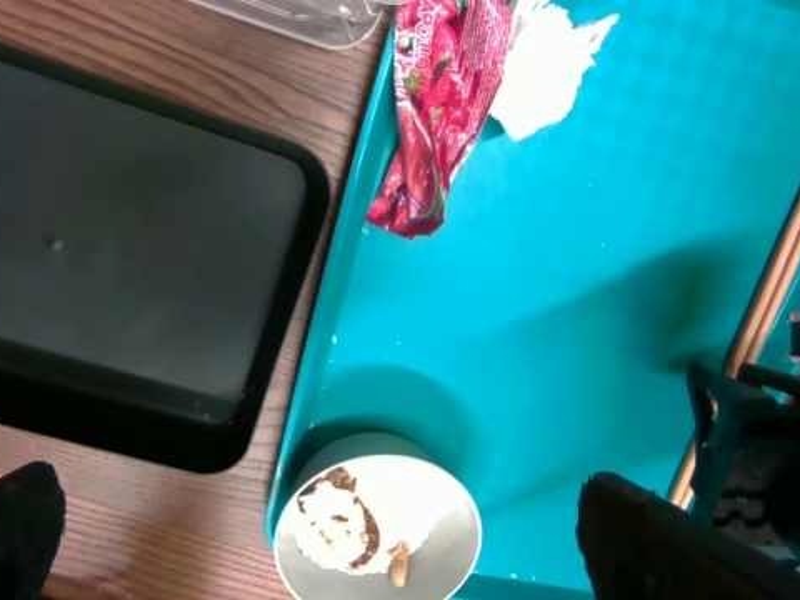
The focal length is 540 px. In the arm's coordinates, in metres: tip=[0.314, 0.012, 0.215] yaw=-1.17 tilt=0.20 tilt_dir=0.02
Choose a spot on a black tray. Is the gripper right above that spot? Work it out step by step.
Black tray: at (52, 230)
Spot straight below the gripper: (292, 259)
Error right in the image ≈ -0.131 m
Error up in the image ≈ 0.016 m
Image right, in the arm's axes = (cos(yaw), sin(yaw)) = (cos(-1.17), sin(-1.17)) = (0.390, -0.921)
Image up, in the arm's axes = (-sin(yaw), cos(yaw)) = (0.921, 0.390)
Move = error right * image right + error up * image up = -0.131 * (0.390, -0.921) + 0.016 * (0.921, 0.390) = (-0.036, 0.127) m
Target = tip + move = (0.314, 0.012) + (-0.036, 0.127) = (0.278, 0.139) m
Distance to move = sqrt((-0.036)^2 + 0.127^2) = 0.132 m
Lined up (within 0.02 m)? 0.132 >= 0.02, so no
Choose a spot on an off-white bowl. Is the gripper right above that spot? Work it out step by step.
Off-white bowl: at (375, 452)
Spot straight below the gripper: (292, 259)
Error right in the image ≈ 0.047 m
Error up in the image ≈ -0.107 m
Image right, in the arm's axes = (cos(yaw), sin(yaw)) = (cos(-1.17), sin(-1.17)) = (0.390, -0.921)
Image up, in the arm's axes = (-sin(yaw), cos(yaw)) = (0.921, 0.390)
Move = error right * image right + error up * image up = 0.047 * (0.390, -0.921) + (-0.107) * (0.921, 0.390) = (-0.080, -0.085) m
Target = tip + move = (0.314, 0.012) + (-0.080, -0.085) = (0.234, -0.073) m
Distance to move = sqrt((-0.080)^2 + (-0.085)^2) = 0.117 m
Lined up (within 0.02 m)? 0.117 >= 0.02, so no
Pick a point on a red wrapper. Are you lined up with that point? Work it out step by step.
Red wrapper: at (452, 32)
Spot straight below the gripper: (292, 259)
Error right in the image ≈ 0.074 m
Error up in the image ≈ 0.114 m
Image right, in the arm's axes = (cos(yaw), sin(yaw)) = (cos(-1.17), sin(-1.17)) = (0.390, -0.921)
Image up, in the arm's axes = (-sin(yaw), cos(yaw)) = (0.921, 0.390)
Move = error right * image right + error up * image up = 0.074 * (0.390, -0.921) + 0.114 * (0.921, 0.390) = (0.134, -0.024) m
Target = tip + move = (0.314, 0.012) + (0.134, -0.024) = (0.448, -0.012) m
Distance to move = sqrt(0.134^2 + (-0.024)^2) = 0.136 m
Lined up (within 0.02 m)? 0.136 >= 0.02, so no
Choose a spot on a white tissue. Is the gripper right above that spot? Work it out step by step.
White tissue: at (552, 47)
Spot straight below the gripper: (292, 259)
Error right in the image ≈ 0.120 m
Error up in the image ≈ 0.108 m
Image right, in the arm's axes = (cos(yaw), sin(yaw)) = (cos(-1.17), sin(-1.17)) = (0.390, -0.921)
Image up, in the arm's axes = (-sin(yaw), cos(yaw)) = (0.921, 0.390)
Move = error right * image right + error up * image up = 0.120 * (0.390, -0.921) + 0.108 * (0.921, 0.390) = (0.146, -0.068) m
Target = tip + move = (0.314, 0.012) + (0.146, -0.068) = (0.460, -0.056) m
Distance to move = sqrt(0.146^2 + (-0.068)^2) = 0.161 m
Lined up (within 0.02 m)? 0.161 >= 0.02, so no
